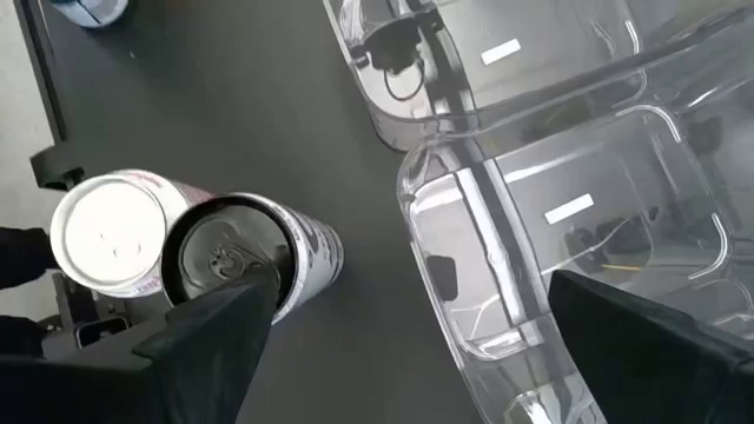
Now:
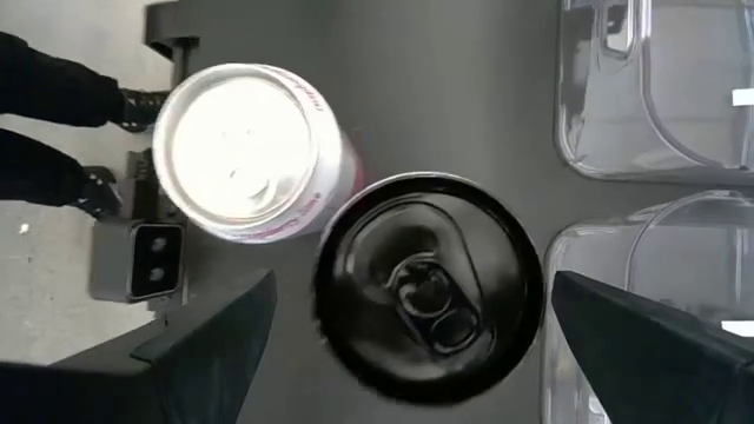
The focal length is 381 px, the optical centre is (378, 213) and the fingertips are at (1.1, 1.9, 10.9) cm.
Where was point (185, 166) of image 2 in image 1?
[81, 257]
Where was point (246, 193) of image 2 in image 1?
[129, 259]
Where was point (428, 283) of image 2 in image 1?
[229, 259]
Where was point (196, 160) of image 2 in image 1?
[88, 251]
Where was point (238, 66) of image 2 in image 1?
[94, 180]
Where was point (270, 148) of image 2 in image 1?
[134, 224]
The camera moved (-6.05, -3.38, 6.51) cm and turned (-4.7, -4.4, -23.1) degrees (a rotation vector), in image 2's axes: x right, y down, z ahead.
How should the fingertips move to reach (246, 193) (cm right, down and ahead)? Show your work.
In image 1: (129, 259)
Lens distortion: small
With the camera's turn undone = (129, 259) rotated by (4.7, 4.4, 23.1) degrees = (175, 136)
Shift in x = 175 - 246 = -71 px
Pixels from centre = 175 - 378 = -203 px
Depth = (focal length · move right - pixels from centre · move ahead) / shift = (381 · (-6.05) - (-203) · 6.51) / (-71) = (-2305.05 - (-1321.53)) / (-71) = -983.52 / (-71) = 13.9 cm
Right of the camera = (x - centre x) · depth / focal length = (246 - 378) · 13.9 / 381 = -4.8 cm
Down from the camera = (y - centre y) · depth / focal length = (193 - 213) · 13.9 / 381 = -0.7 cm
From the fingertips = (right, down, depth) - fingertips = (-4.8, -0.7, 13.9) - (1.1, 1.9, 10.9) = (-5.9, -2.6, 3.0) cm
Between the fingers? no
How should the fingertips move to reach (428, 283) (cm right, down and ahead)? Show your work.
In image 1: (229, 259)
Lens distortion: small
With the camera's turn undone = (229, 259) rotated by (4.7, 4.4, 23.1) degrees = (261, 173)
Shift in x = 261 - 428 = -167 px
Pixels from centre = 261 - 378 = -117 px
Depth = (focal length · move right - pixels from centre · move ahead) / shift = (381 · (-6.05) - (-117) · 6.51) / (-167) = (-2305.05 - (-761.67)) / (-167) = -1543.38 / (-167) = 9.2 cm
Right of the camera = (x - centre x) · depth / focal length = (428 - 378) · 9.2 / 381 = 1.2 cm
Down from the camera = (y - centre y) · depth / focal length = (283 - 213) · 9.2 / 381 = 1.7 cm
From the fingertips = (right, down, depth) - fingertips = (1.2, 1.7, 9.2) - (1.1, 1.9, 10.9) = (0.1, -0.2, -1.7) cm
Between the fingers? yes
